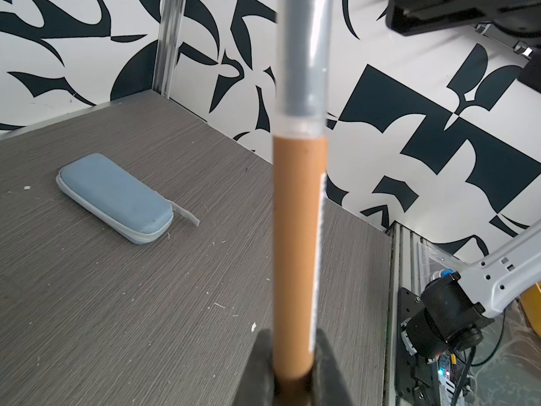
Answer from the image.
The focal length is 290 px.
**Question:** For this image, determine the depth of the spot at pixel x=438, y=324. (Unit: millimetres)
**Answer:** About 434 mm.

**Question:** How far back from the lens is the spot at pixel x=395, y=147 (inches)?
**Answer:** The spot at pixel x=395, y=147 sits about 25.9 in away.

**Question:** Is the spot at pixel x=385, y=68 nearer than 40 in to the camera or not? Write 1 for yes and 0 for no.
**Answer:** 1

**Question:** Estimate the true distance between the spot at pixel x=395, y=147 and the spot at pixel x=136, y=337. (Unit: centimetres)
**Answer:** Somewhere around 60.5 cm.

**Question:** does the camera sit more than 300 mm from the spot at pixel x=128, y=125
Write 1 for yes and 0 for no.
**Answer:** 1

